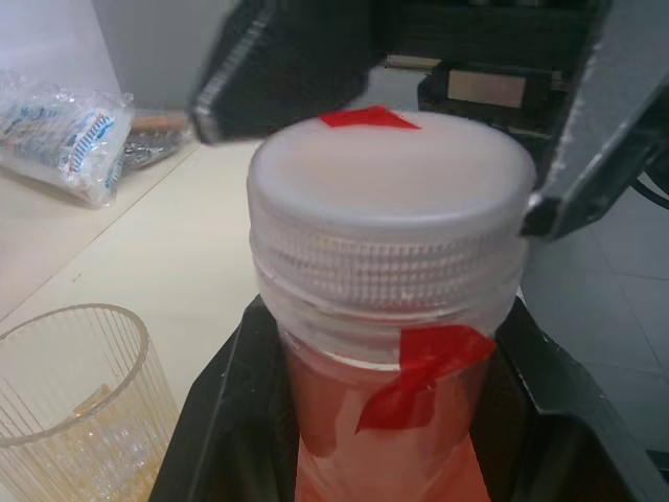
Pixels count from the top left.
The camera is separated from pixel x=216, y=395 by 2 inches.
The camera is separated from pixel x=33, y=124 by 19 inches.
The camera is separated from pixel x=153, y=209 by 17 inches.
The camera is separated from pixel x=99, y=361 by 8 inches.
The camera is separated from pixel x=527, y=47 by 3 inches.
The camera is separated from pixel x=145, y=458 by 7 inches.
